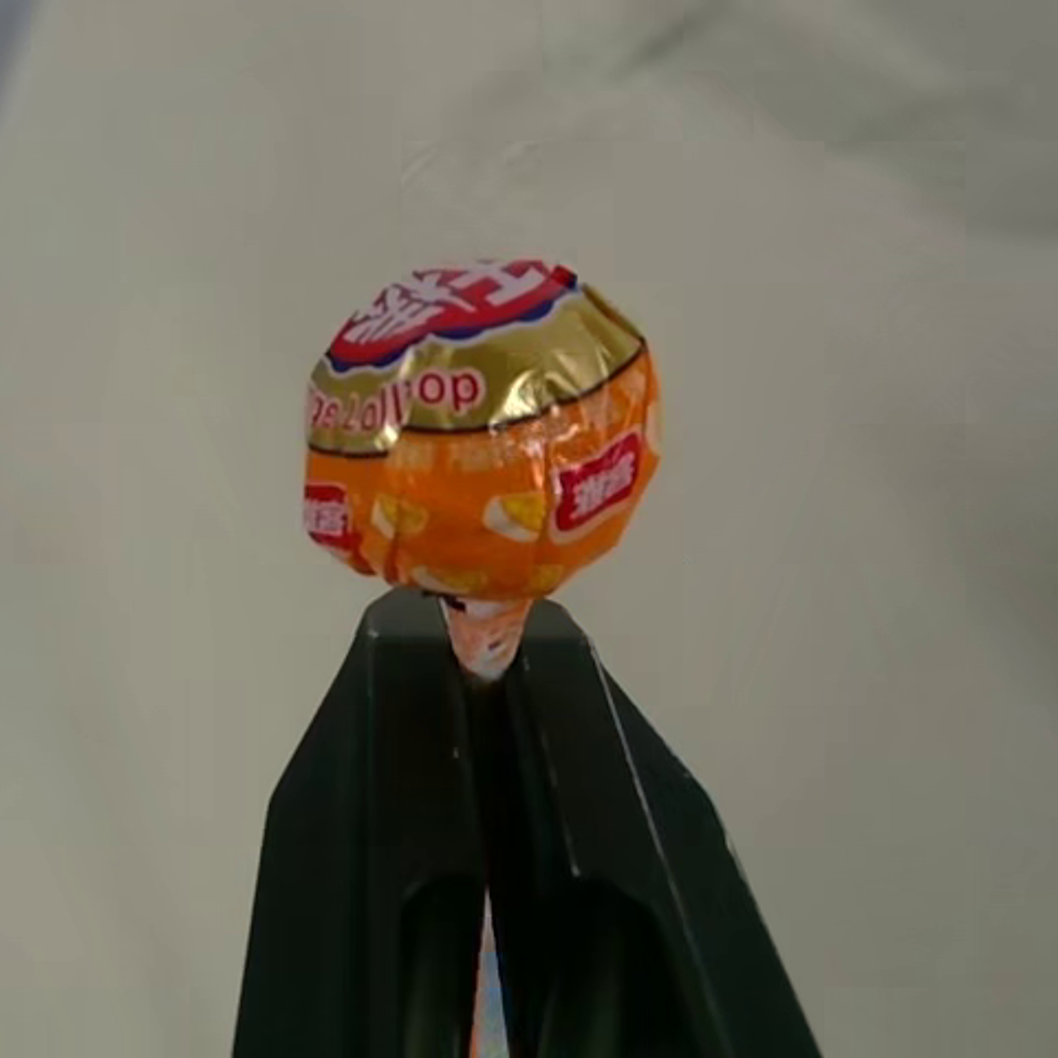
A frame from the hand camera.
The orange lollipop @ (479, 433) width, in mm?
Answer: About 28 mm.
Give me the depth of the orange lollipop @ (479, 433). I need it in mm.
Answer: It's roughly 65 mm from the lens.
